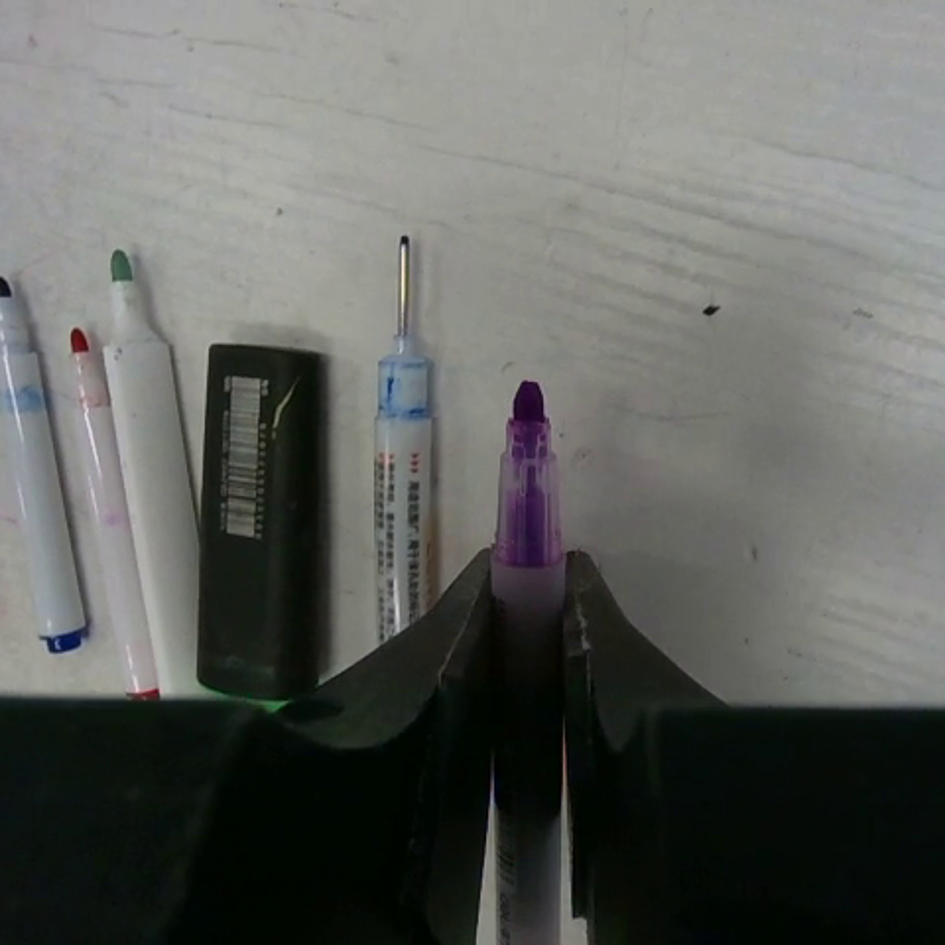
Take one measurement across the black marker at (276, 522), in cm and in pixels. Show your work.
Real size ≈ 2.5 cm
Endpoints: (199, 521), (323, 524)
Size in pixels = √((323 − 199)² + (524 − 521)²) = 124 px
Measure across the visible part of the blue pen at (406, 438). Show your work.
Real size ≈ 1.3 cm
Endpoints: (375, 439), (436, 438)
Size in pixels = √((436 − 375)² + (439 − 438)²) = 61 px
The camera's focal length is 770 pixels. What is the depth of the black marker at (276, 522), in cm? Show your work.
Distance = focal length × real size / size in pixels = 770 × 2.5 / 124 = 15.5 cm
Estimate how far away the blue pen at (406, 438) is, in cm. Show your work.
Distance = focal length × real size / size in pixels = 770 × 1.3 / 61 = 16.4 cm
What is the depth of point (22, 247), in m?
0.17
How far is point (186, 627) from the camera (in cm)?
17.3
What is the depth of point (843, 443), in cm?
14.0
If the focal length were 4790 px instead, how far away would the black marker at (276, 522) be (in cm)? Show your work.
Distance = focal length × real size / size in pixels = 4790 × 2.5 / 124 = 96.6 cm
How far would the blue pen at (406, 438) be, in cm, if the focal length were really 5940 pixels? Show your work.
Distance = focal length × real size / size in pixels = 5940 × 1.3 / 61 = 126.6 cm
